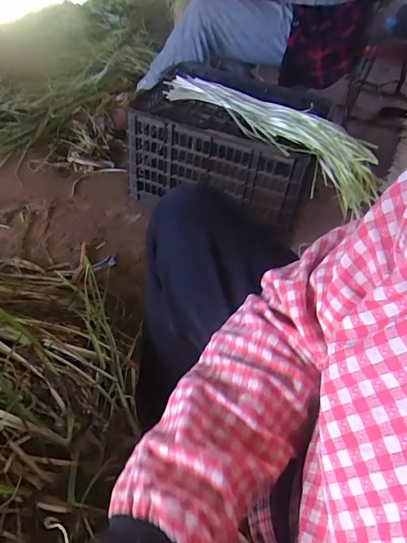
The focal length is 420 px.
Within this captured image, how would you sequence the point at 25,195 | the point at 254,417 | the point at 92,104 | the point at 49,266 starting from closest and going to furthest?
1. the point at 254,417
2. the point at 49,266
3. the point at 25,195
4. the point at 92,104

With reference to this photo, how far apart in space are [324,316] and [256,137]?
811 mm

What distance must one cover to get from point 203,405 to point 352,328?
12.5 cm

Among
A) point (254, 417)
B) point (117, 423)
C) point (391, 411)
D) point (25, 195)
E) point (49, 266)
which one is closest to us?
point (391, 411)

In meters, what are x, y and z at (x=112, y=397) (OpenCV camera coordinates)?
(-0.153, 0.211, 0.709)

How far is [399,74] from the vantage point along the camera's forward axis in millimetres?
2385

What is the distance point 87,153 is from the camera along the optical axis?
136.1 centimetres

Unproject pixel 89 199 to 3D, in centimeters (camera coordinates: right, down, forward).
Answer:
(-32.5, -20.6, 121.0)

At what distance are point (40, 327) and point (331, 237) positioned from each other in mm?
557

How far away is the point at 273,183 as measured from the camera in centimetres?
106.5

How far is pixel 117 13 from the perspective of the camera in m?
2.112

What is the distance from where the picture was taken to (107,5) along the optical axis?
2.087 metres

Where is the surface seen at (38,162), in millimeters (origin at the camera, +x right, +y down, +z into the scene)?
(-503, -333, 1290)

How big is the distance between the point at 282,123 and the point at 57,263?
655 mm

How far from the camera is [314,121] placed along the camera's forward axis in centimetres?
109.5

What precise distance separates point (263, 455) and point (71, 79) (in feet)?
6.306

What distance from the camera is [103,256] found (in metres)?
1.047

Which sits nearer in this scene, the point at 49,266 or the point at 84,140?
the point at 49,266

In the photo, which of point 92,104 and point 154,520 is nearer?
point 154,520

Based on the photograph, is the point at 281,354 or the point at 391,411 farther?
the point at 281,354

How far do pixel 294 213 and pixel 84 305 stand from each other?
0.550 metres

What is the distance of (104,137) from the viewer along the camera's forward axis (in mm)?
1392

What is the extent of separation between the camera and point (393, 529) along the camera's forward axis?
197 millimetres
